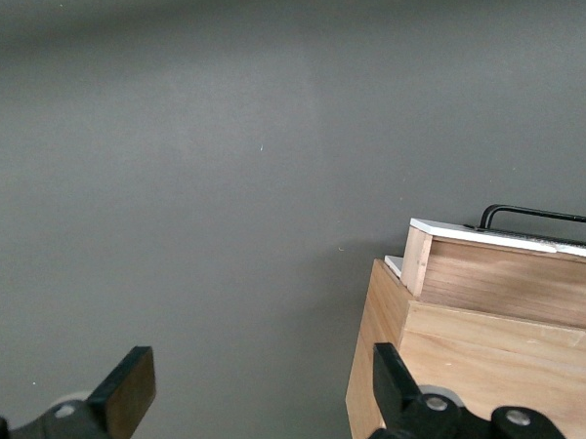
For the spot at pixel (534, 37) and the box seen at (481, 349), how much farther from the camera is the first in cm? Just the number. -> 15.3
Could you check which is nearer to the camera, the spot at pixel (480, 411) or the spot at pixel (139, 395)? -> spot at pixel (139, 395)
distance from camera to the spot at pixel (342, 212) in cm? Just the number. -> 60.0
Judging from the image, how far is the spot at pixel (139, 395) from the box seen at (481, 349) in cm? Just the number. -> 38.5
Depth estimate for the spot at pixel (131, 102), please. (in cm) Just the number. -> 58.5
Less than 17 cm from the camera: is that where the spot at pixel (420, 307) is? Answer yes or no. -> No
